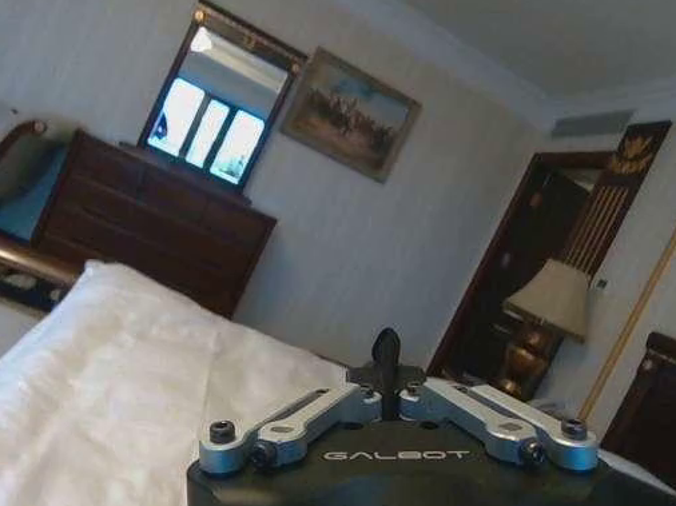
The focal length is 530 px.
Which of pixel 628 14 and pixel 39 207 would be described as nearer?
pixel 628 14

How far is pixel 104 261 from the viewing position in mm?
2898

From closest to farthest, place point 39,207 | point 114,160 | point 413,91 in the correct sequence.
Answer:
point 114,160
point 39,207
point 413,91

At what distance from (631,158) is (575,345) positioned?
3.582 ft

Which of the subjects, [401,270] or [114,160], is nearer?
[114,160]

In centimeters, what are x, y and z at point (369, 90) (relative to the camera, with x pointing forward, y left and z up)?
(354.8, -21.4, 109.4)

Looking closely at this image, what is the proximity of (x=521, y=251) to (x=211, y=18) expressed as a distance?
257.6 centimetres

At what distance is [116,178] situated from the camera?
2856mm

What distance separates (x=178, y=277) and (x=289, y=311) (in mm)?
929

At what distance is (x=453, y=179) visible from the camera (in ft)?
12.464

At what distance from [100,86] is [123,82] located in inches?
5.24

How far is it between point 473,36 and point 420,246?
4.791 feet

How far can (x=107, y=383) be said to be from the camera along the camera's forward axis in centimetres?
90.7

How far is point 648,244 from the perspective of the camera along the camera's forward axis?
254.1 cm

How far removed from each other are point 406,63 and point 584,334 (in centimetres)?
211.8

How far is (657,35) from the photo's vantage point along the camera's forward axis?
2.519m

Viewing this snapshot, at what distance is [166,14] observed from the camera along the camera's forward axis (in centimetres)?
321.9

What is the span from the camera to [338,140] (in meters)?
3.563

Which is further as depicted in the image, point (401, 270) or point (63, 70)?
point (401, 270)

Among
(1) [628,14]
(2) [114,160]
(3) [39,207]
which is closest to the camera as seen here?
(1) [628,14]

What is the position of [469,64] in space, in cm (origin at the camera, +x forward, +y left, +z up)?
(368.0, -92.5, 132.2)

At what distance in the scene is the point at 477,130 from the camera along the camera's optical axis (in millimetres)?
3777

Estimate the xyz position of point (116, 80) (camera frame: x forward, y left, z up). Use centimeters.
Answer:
(322.7, 133.6, 104.4)
